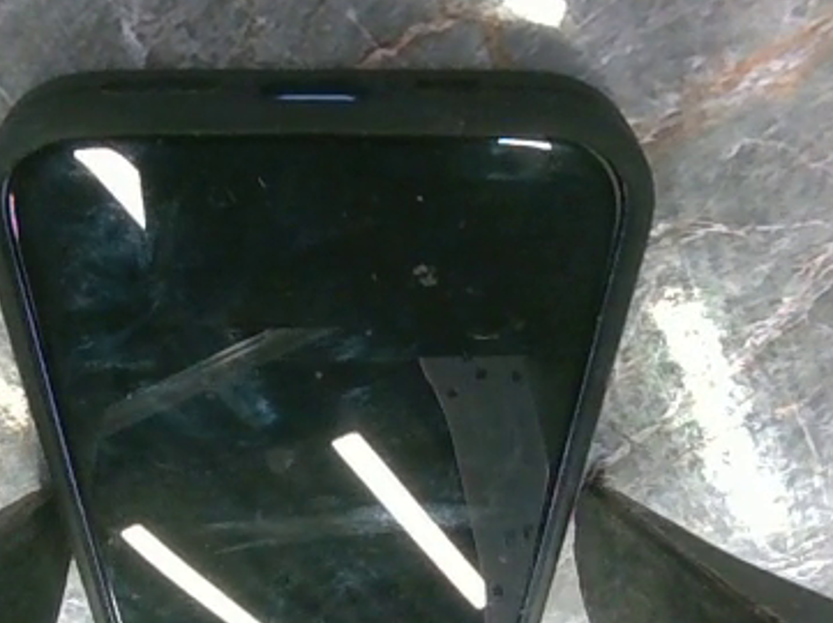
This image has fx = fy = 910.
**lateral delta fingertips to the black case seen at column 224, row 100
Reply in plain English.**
Just about 0.9 centimeters left.

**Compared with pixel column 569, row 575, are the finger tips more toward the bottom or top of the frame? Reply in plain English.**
The finger tips are closer to the top edge than pixel column 569, row 575.

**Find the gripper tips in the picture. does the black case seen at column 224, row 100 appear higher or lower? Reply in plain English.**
In the picture, the black case seen at column 224, row 100 appears higher than the gripper tips.

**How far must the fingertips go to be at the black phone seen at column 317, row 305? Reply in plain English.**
approx 5.0 centimeters

